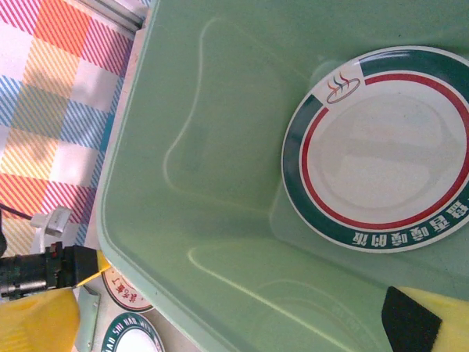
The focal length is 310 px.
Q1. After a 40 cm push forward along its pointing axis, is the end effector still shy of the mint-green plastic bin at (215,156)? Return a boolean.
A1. False

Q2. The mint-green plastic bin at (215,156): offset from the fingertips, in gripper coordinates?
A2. Left by 0.5 in; down by 0.9 in; forward by 7.6 in

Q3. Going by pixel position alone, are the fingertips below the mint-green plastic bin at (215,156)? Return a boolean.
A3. True

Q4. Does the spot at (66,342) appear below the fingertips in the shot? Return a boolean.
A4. True

